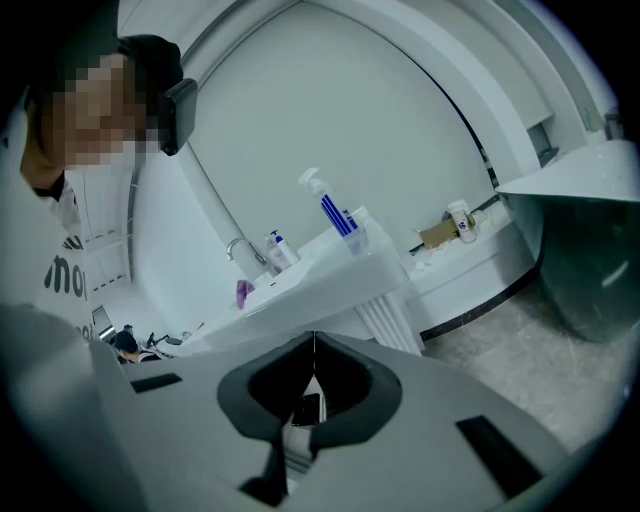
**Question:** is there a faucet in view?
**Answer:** Yes, there's a faucet in view.

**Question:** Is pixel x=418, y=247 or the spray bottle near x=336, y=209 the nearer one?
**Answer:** The spray bottle near x=336, y=209

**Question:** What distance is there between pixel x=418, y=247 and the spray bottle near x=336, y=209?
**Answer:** 24.0 inches

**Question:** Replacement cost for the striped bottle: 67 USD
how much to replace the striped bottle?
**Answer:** 67 USD

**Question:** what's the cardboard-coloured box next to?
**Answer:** It's next to a white bottle on the ledge.

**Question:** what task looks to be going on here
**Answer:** Possibly cleaning or tidying a washroom

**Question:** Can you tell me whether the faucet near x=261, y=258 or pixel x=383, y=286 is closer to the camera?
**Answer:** Pixel x=383, y=286

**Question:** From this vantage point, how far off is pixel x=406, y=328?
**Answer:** 7.8 inches

